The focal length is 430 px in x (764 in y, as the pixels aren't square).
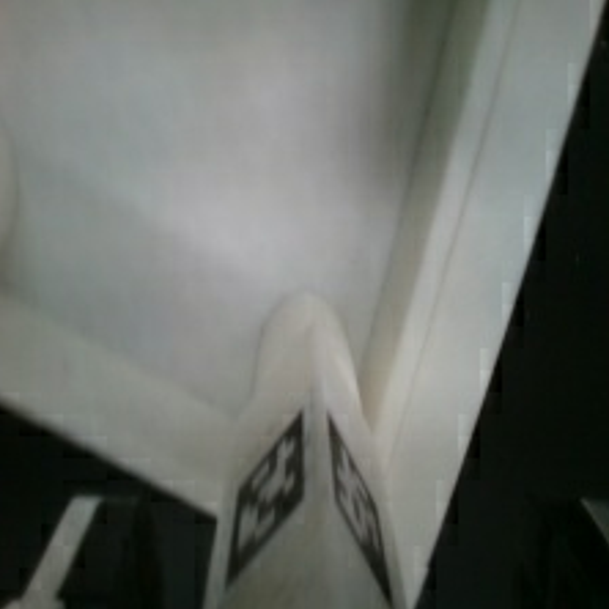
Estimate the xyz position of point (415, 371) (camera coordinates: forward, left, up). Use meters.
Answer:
(0.127, -0.033, -0.011)

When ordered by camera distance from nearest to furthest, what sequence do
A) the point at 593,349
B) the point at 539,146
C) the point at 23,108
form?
the point at 539,146
the point at 23,108
the point at 593,349

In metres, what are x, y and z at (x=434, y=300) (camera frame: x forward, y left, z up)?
(0.122, -0.037, 0.001)

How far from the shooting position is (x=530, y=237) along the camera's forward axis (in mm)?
120

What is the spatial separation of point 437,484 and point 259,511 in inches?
2.62

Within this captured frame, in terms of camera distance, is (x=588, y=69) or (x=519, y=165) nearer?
(x=519, y=165)

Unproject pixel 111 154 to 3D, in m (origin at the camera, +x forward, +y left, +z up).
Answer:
(0.139, 0.062, 0.027)

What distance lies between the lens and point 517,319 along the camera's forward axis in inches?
6.06

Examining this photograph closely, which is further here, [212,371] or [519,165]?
[212,371]

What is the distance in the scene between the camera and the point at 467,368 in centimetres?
12.7

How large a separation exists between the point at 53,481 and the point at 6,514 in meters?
0.02

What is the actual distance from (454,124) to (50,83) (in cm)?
12.0

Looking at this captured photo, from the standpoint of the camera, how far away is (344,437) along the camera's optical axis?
0.10m

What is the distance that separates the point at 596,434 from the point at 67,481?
0.20 meters

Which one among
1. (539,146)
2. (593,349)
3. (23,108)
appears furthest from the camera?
(593,349)

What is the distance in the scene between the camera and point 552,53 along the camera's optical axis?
0.361ft

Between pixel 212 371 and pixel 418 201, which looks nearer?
pixel 418 201

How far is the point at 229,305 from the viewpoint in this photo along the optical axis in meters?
0.15

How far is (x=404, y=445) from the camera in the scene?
13.2cm

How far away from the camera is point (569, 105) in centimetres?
11.3

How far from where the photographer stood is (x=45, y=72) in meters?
0.13

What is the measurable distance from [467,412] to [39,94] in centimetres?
14.2

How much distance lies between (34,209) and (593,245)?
0.19 m
